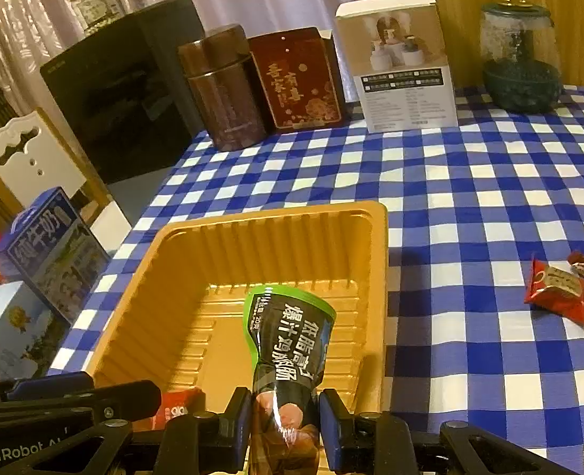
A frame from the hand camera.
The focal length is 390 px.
Query: Which has more distance from the camera: the point at (403,150) or the point at (440,369)?
Result: the point at (403,150)
Query: Pick the farther one: the point at (160,450) or the point at (357,256).
Result: the point at (357,256)
Query: Which object lies further away from the lens, the point at (187,57) or the point at (164,443)?
Result: the point at (187,57)
Query: Distance of the point at (418,269) from the lens, in centimeters?
Result: 33.9 centimeters
Query: What's the 3D distance the point at (440,369) to the point at (357,256), in centimeters?
Result: 12.0 centimeters
Query: What is the distance between the point at (164,443) and the point at (187,57), measured point to point, in centimeters?
Result: 59.7 centimeters
